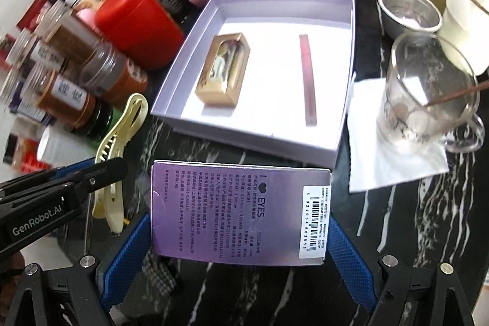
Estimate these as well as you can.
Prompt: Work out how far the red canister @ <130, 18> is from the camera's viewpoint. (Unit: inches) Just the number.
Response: 10.2

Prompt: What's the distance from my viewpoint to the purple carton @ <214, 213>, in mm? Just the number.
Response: 104

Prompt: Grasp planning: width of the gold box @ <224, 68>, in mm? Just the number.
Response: 54

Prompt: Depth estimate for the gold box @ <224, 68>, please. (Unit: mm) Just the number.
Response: 269

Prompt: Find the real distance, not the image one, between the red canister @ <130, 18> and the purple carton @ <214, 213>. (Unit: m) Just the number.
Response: 0.305

